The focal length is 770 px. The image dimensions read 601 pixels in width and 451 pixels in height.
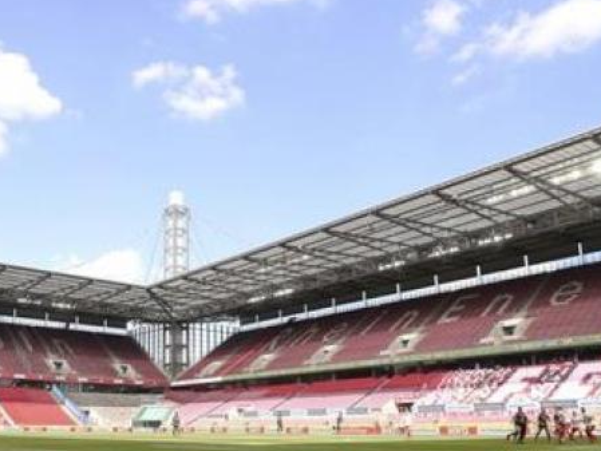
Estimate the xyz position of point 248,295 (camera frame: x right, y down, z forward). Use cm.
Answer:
(-541, 705, 7898)

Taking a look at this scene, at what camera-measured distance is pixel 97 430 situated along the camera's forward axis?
215 feet

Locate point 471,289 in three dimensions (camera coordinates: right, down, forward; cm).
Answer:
(1455, 551, 7066)

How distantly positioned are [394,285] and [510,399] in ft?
79.8

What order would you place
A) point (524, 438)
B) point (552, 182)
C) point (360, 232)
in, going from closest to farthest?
point (524, 438), point (552, 182), point (360, 232)

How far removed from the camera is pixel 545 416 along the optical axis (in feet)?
113

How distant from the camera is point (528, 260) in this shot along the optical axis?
6861 cm

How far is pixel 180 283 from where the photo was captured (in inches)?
2928

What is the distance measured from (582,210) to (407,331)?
19839mm

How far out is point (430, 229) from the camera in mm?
58990

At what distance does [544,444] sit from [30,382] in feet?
194

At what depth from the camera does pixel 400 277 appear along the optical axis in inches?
2925

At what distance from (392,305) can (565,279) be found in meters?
16.9

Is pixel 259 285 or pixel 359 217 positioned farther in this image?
pixel 259 285

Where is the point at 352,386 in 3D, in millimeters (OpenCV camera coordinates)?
(4181, 13523, 67414)

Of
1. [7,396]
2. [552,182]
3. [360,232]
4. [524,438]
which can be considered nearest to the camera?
[524,438]

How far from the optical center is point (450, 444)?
3199 centimetres

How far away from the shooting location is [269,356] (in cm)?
7856

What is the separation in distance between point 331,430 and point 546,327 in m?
16.9

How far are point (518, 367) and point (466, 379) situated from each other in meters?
3.74

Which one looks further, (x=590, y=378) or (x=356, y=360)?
(x=356, y=360)

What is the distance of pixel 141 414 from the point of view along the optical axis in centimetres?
7749

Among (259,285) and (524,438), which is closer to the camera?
(524,438)
